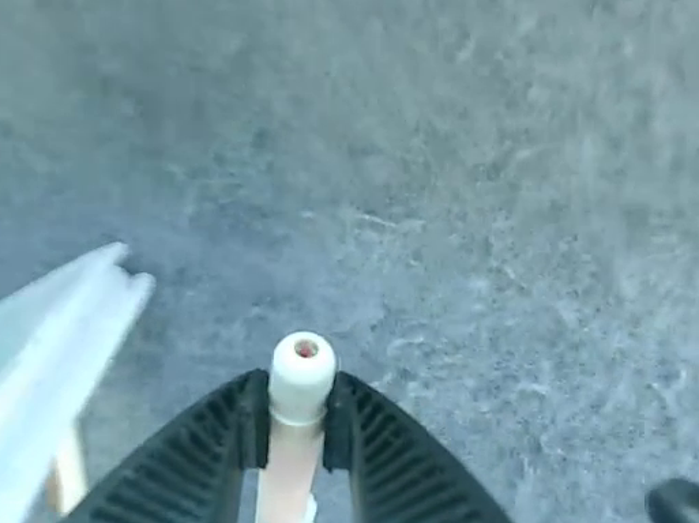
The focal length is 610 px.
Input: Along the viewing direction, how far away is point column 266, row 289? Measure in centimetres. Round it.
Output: Approximately 22 cm.
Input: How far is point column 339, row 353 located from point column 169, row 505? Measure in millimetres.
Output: Approximately 127 mm.
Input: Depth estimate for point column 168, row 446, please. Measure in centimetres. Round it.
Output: Approximately 10 cm.
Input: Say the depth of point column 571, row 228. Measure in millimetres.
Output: Approximately 197 mm.
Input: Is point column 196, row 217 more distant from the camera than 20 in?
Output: No.
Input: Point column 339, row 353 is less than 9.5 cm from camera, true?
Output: No.
